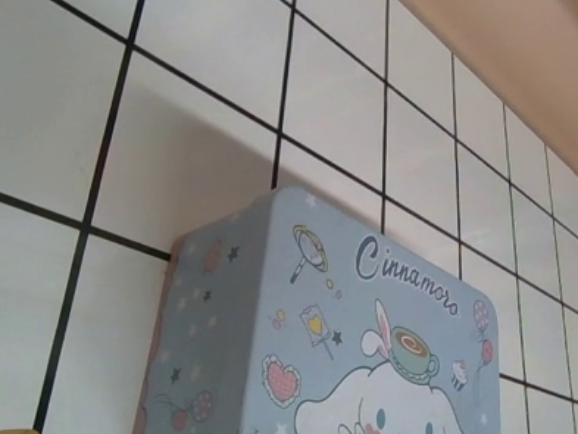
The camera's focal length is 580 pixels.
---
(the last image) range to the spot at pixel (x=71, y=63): 27 cm
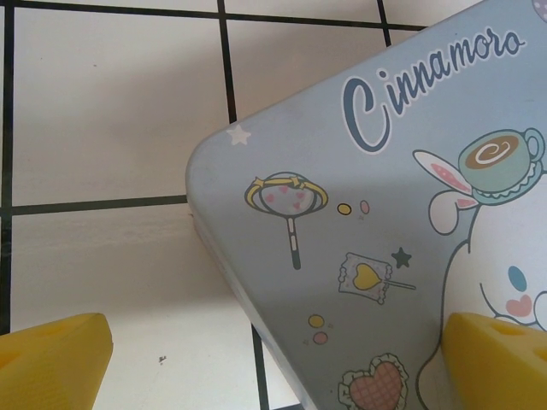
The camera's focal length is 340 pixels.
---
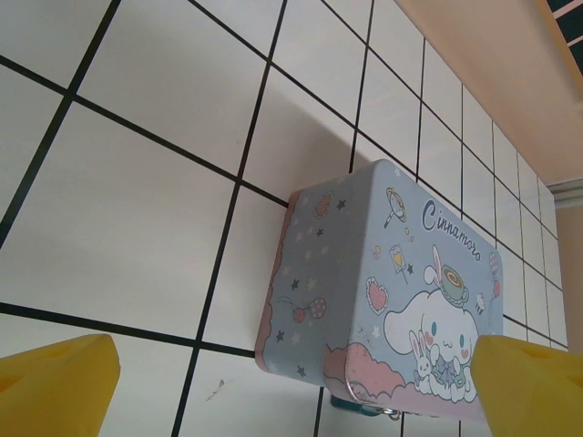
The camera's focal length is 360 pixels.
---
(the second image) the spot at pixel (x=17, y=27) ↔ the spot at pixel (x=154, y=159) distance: 9 cm
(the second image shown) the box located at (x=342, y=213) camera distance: 9 cm
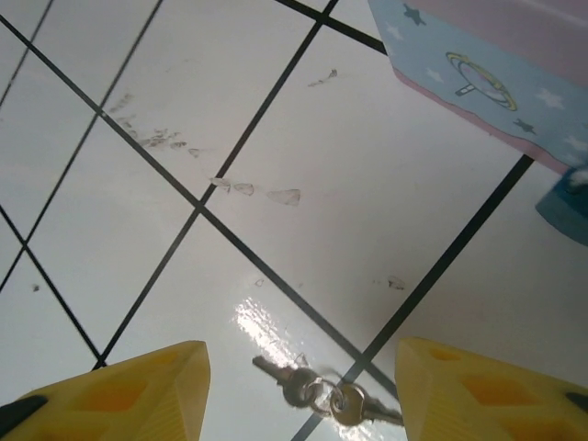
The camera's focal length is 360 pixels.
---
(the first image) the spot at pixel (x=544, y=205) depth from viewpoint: 63 cm
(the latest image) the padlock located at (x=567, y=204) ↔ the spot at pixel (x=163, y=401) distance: 10 cm
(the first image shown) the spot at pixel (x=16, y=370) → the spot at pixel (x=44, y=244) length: 5 cm
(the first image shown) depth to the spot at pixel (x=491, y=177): 55 cm
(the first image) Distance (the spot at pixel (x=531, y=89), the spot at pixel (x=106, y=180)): 54 cm
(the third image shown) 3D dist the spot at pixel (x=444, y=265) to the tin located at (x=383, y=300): 7 cm
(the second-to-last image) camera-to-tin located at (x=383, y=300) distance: 18 cm
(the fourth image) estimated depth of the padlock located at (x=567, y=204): 9 cm
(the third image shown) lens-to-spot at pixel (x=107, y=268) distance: 17 cm
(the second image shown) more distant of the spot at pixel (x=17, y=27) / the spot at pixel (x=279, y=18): the spot at pixel (x=279, y=18)
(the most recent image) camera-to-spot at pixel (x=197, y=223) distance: 17 cm
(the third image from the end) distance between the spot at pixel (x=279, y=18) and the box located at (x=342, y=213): 15 cm
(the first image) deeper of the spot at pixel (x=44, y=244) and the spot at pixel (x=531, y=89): the spot at pixel (x=531, y=89)
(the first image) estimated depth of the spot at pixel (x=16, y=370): 22 cm
